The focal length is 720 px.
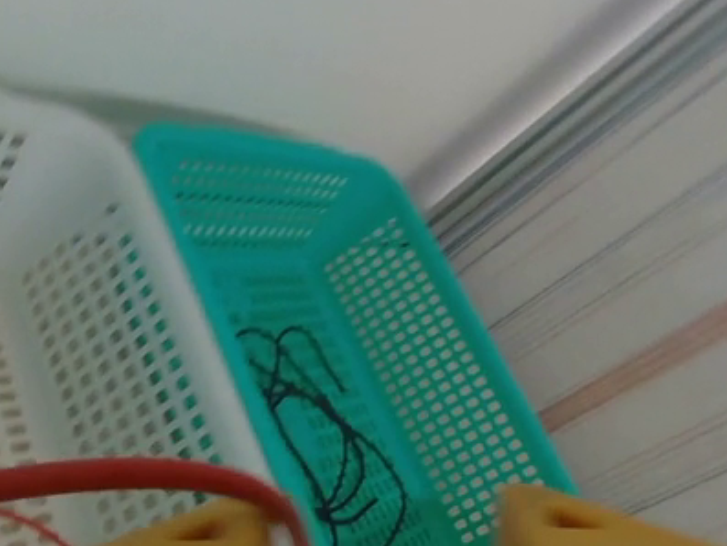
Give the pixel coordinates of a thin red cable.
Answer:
(68, 469)

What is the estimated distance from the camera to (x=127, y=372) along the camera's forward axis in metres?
0.365

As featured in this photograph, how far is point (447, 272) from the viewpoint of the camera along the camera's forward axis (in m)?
0.573

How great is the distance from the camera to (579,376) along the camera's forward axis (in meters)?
0.754

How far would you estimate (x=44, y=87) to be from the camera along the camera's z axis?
0.453 meters

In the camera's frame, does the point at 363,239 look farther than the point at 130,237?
Yes

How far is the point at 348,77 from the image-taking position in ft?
1.974

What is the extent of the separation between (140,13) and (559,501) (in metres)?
0.427

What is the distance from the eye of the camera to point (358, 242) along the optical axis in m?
0.610

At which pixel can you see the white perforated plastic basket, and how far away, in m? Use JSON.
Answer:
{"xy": [68, 301], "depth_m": 0.384}

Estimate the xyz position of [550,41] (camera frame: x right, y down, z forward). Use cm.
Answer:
(19.2, -23.8, 72.3)

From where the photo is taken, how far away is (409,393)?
57.7 cm

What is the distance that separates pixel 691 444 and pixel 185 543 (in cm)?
71.2

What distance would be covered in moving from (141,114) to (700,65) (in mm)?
517

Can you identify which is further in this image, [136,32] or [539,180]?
[539,180]

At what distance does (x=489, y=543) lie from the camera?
0.533 metres

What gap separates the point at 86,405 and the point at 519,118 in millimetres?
569

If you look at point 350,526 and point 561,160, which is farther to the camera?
point 561,160

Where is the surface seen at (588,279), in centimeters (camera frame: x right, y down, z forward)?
(23.7, 0.7, 74.7)
